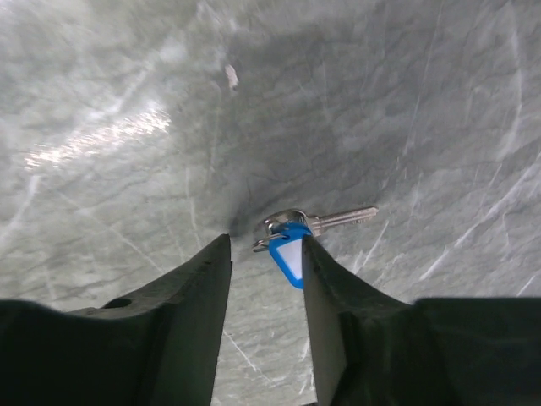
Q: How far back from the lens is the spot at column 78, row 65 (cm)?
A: About 10.4 cm.
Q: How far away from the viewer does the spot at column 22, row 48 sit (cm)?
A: About 9.9 cm.
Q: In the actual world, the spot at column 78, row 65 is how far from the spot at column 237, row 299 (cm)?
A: About 13.4 cm.
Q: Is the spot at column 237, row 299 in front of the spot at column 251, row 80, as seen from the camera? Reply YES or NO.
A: NO.
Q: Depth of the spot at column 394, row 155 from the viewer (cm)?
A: About 13.9 cm.
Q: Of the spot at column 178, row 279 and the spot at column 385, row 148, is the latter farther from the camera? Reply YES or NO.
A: YES.
